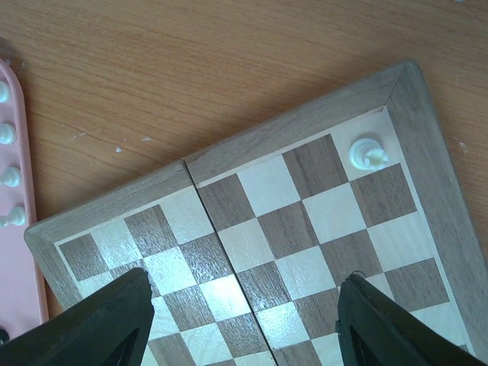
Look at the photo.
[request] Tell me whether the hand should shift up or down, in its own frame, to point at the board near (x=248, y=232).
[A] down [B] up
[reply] [A]
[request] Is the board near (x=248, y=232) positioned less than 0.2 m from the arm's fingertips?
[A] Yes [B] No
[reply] [A]
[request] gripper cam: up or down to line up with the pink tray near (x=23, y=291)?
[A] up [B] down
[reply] [B]
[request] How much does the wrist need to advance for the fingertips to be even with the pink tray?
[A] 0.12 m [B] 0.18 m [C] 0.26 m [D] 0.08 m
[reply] [A]
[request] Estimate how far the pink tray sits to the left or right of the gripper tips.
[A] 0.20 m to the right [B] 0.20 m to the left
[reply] [B]
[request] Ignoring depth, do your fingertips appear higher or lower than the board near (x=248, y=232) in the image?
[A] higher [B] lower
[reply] [B]
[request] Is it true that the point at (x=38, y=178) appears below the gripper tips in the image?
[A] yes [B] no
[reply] [B]
